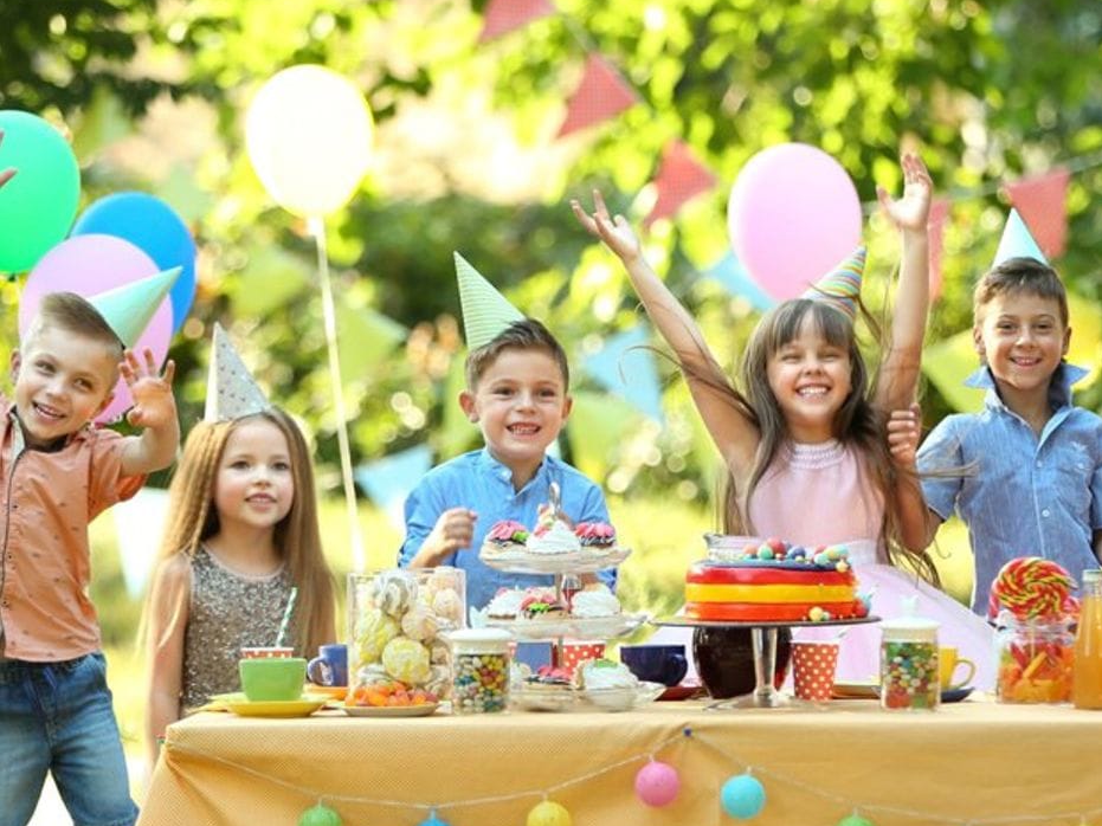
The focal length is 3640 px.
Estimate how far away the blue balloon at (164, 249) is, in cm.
867.0
